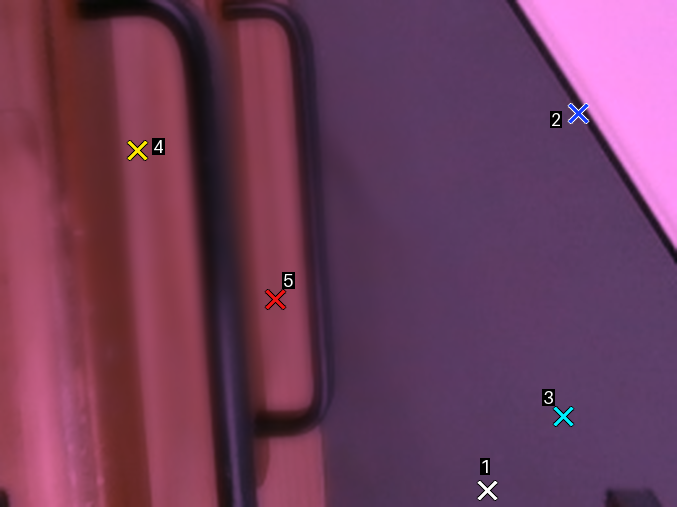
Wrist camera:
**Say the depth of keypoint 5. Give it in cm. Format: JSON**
{"answer_cm": 44.5}

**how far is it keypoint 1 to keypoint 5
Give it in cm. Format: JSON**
{"answer_cm": 16.7}

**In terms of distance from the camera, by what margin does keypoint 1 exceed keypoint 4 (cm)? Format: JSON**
{"answer_cm": 26.3}

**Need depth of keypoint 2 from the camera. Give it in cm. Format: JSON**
{"answer_cm": 47.9}

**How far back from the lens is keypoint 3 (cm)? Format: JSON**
{"answer_cm": 51.3}

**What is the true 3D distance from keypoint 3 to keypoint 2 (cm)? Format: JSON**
{"answer_cm": 15.3}

